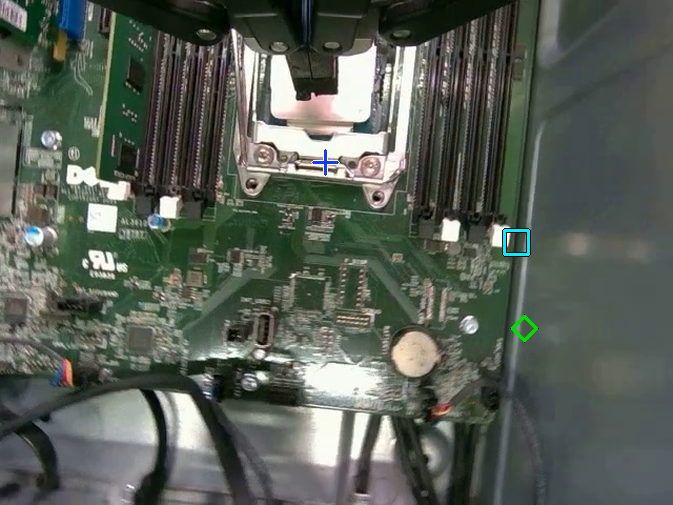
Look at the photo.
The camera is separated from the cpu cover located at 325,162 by 7.1 in.
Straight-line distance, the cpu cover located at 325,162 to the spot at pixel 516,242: 3.6 in.
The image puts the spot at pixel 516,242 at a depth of 7.2 in.
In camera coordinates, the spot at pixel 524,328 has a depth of 6.8 in.
